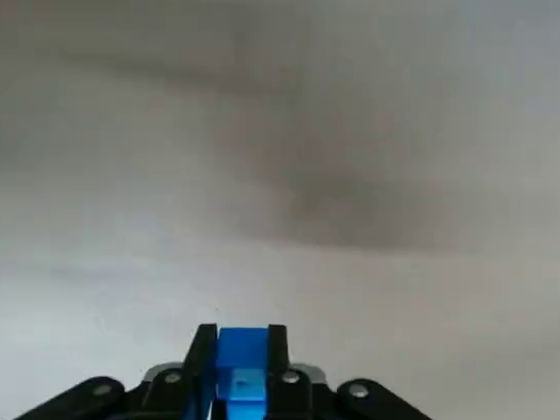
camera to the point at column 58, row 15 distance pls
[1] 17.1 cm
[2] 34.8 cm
[1] 17.1 cm
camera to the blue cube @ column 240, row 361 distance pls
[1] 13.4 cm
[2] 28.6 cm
[1] 13.4 cm
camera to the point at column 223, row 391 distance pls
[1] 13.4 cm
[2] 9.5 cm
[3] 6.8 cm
[1] 13.4 cm
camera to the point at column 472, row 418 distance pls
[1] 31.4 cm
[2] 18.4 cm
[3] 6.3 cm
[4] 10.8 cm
[1] 31.4 cm
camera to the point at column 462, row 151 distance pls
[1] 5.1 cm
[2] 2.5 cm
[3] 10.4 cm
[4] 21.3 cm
[4] 21.3 cm
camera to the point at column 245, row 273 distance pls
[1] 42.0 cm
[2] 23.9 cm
[2] 23.9 cm
